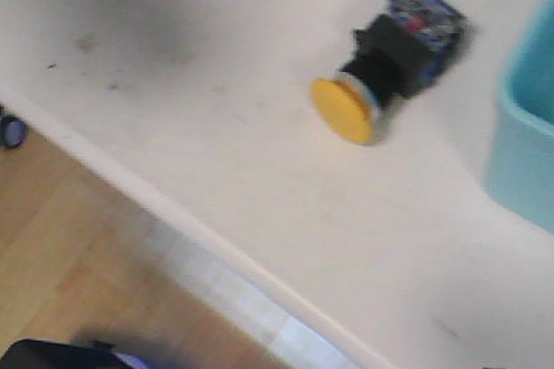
Operator: From this vantage point, how far off is the yellow button? No need to be exact.
Robot: Somewhere near 31 cm.
Operator: What's the overall length of the yellow button? No need to be exact.
Robot: Estimated 4 cm.
